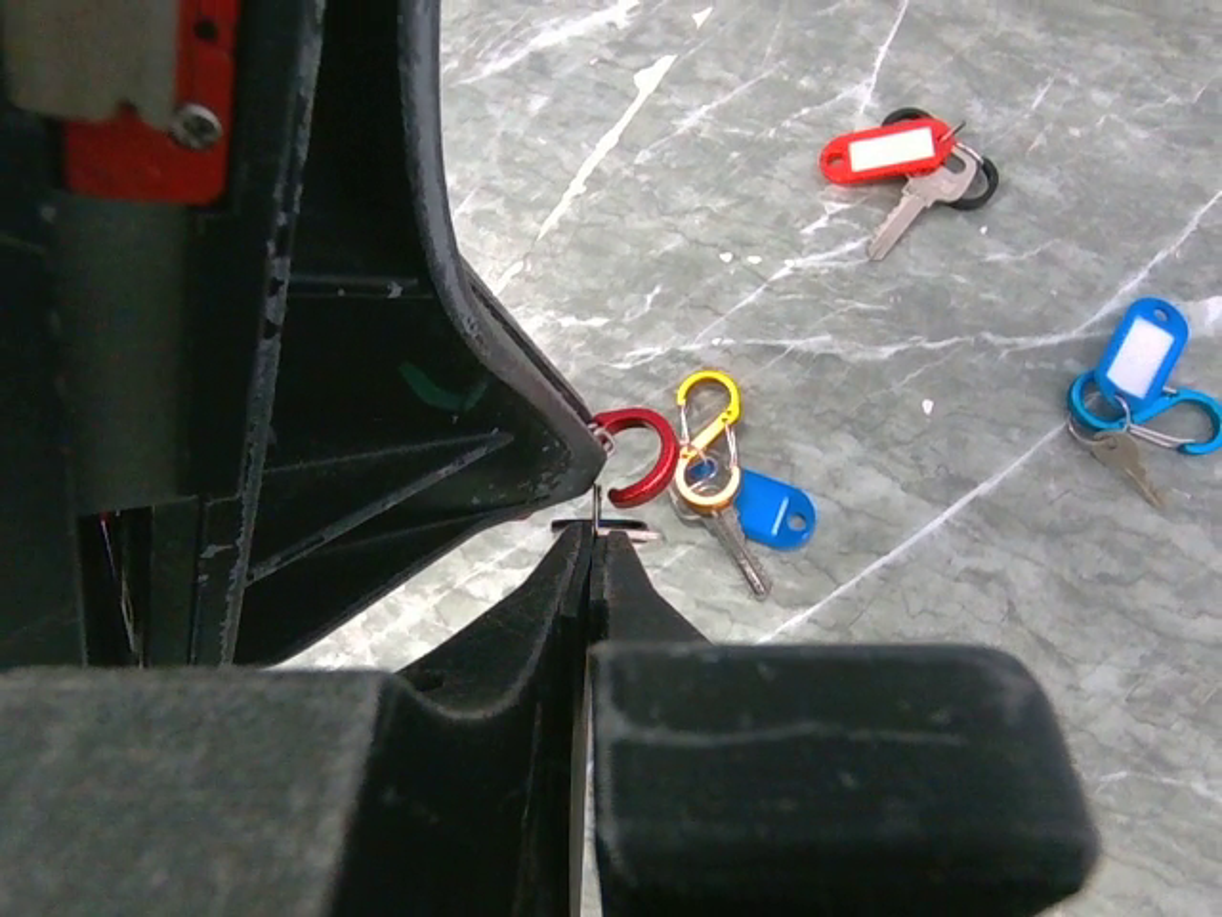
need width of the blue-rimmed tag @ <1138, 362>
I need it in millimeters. 21mm
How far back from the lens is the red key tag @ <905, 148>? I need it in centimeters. 28.2cm
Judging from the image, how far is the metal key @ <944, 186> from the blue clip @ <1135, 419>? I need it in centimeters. 10.8cm
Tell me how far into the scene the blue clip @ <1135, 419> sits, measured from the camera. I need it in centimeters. 25.2cm
